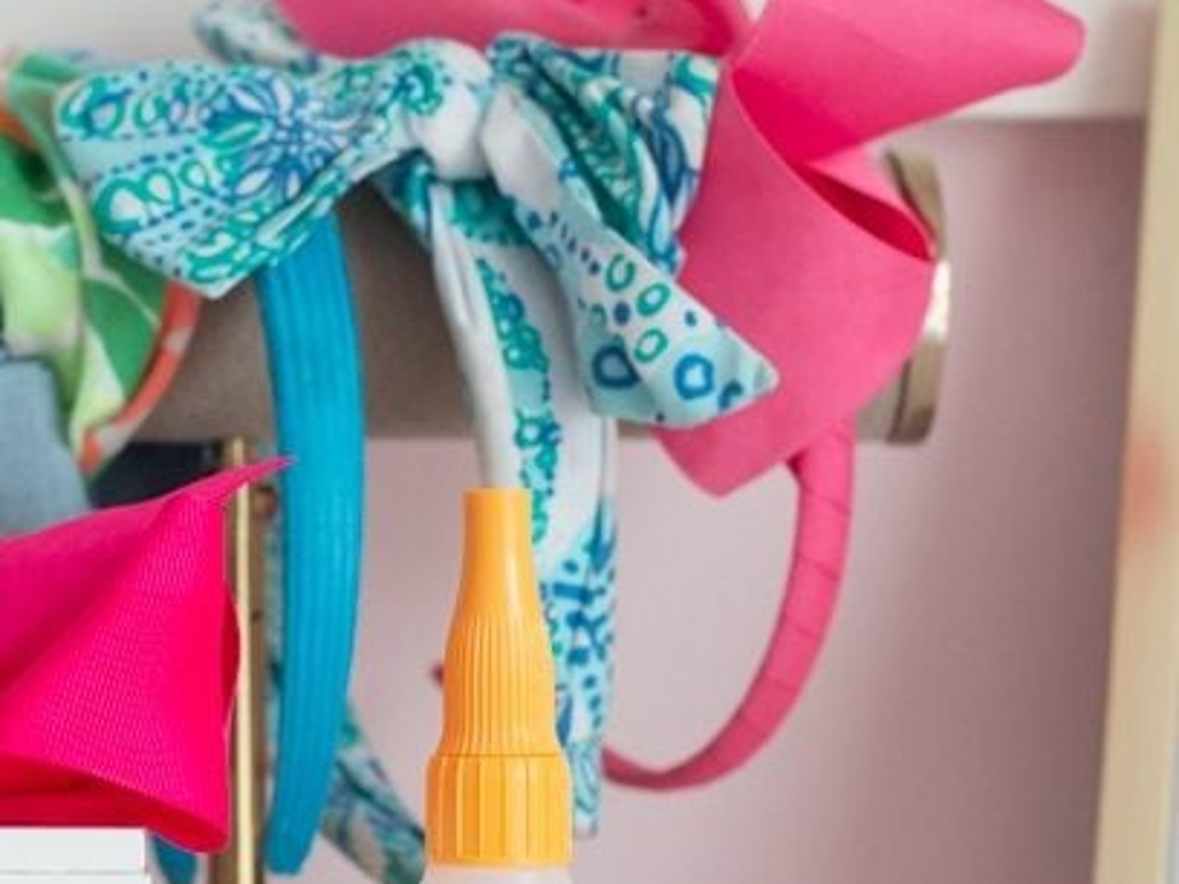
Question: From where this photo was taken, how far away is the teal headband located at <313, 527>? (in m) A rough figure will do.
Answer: The teal headband located at <313, 527> sits about 0.70 metres away.

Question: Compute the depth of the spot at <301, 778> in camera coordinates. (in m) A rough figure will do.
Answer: Roughly 0.72 metres.

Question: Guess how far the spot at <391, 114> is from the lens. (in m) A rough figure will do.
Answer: I'd say 0.70 metres.

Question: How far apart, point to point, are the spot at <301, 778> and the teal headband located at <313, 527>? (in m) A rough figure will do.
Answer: It's about 0.05 metres.

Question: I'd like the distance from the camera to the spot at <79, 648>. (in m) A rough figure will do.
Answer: That's 0.62 metres.

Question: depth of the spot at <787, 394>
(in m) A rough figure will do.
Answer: Close to 0.71 metres.

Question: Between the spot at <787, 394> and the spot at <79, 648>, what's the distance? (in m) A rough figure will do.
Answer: roughly 0.16 metres

